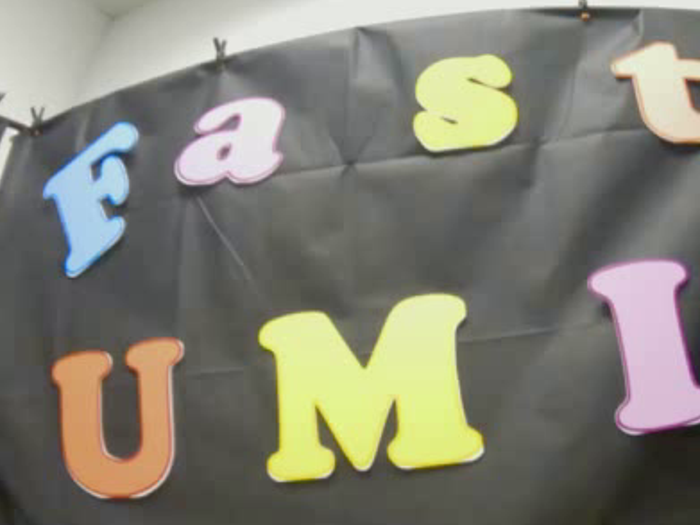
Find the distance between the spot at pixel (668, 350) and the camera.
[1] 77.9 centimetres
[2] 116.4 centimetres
[1]
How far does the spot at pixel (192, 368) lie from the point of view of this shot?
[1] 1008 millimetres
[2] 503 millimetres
[1]
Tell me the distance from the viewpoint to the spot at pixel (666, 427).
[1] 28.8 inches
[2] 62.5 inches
[1]
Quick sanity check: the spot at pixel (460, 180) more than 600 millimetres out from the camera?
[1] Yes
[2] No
[1]
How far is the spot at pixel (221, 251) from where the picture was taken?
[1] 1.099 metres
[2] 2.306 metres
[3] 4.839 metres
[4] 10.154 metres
[1]
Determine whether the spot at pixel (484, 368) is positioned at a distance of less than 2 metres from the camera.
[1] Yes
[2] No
[1]
